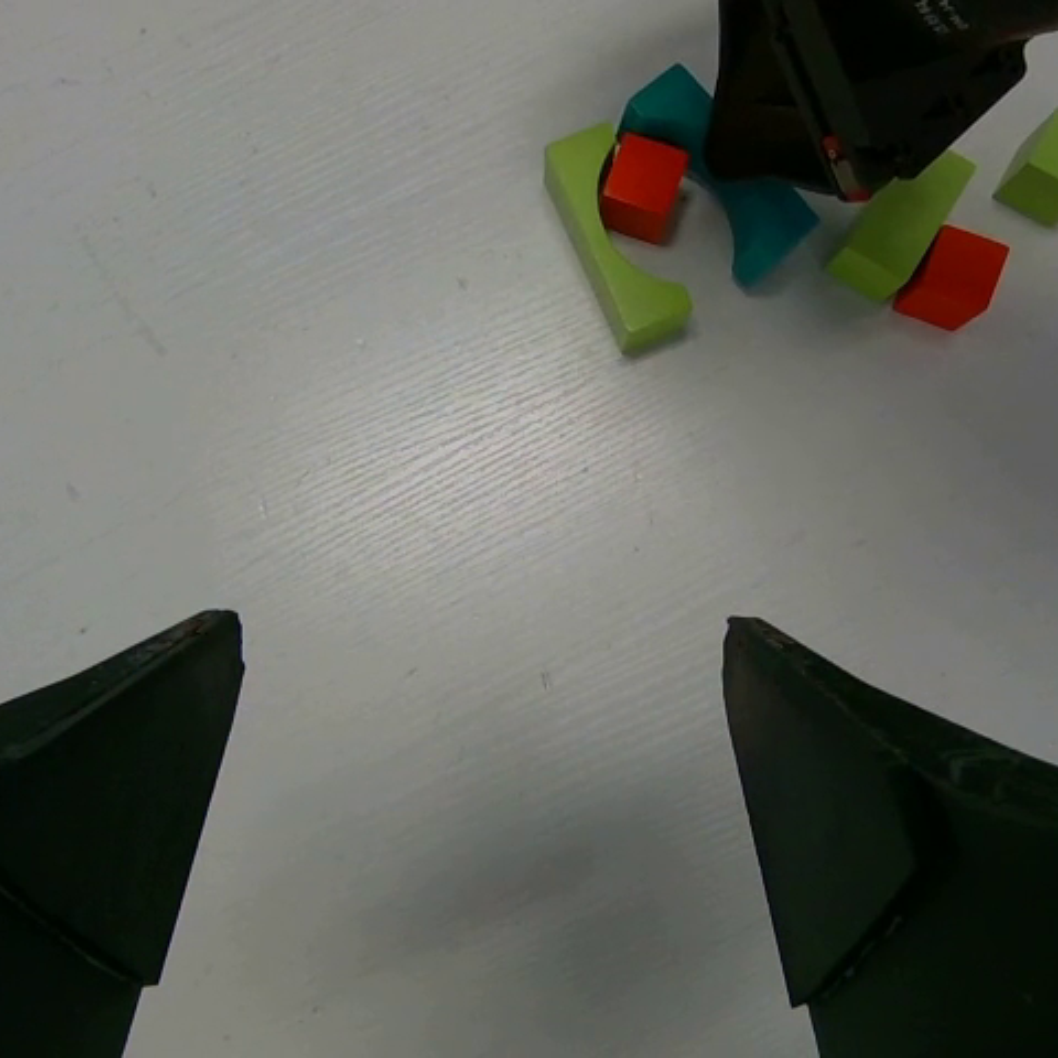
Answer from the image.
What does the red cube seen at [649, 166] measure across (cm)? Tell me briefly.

The red cube seen at [649, 166] measures 2.5 centimetres across.

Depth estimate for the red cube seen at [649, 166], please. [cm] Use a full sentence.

The camera is separated from the red cube seen at [649, 166] by 30.3 centimetres.

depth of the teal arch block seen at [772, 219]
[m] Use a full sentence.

Along the camera's viewing axis, the teal arch block seen at [772, 219] is 0.301 metres out.

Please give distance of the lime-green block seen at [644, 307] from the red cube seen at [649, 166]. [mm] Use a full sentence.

From the lime-green block seen at [644, 307] to the red cube seen at [649, 166] it is 51 millimetres.

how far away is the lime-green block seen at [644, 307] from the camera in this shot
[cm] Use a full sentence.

The estimated depth of the lime-green block seen at [644, 307] from the camera is 29.9 centimetres.

